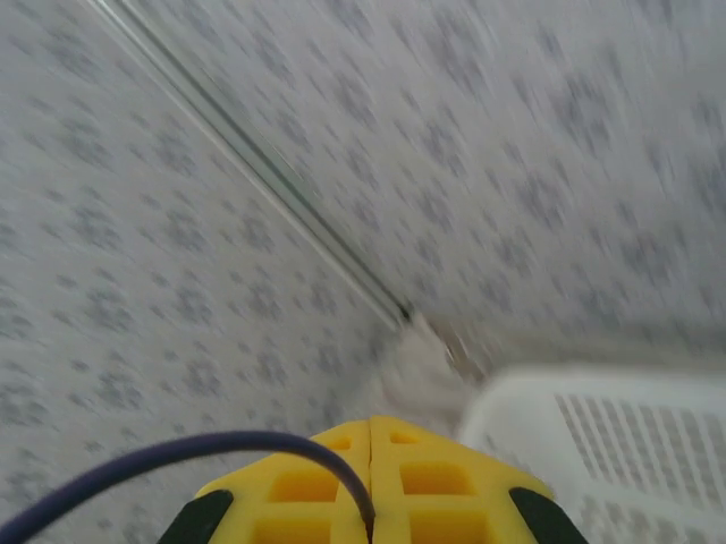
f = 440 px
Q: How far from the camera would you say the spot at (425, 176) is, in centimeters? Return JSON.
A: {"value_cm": 39.8}
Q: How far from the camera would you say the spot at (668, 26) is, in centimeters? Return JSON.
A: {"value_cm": 20.3}
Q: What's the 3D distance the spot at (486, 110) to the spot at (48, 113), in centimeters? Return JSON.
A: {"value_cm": 41.1}
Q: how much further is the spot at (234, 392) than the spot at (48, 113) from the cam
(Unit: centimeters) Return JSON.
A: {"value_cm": 11.8}
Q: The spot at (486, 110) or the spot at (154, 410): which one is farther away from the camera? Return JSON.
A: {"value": "spot at (154, 410)"}
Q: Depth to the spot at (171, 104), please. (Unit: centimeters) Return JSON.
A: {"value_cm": 48.8}
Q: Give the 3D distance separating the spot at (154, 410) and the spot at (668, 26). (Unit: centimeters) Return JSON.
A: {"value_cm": 54.4}
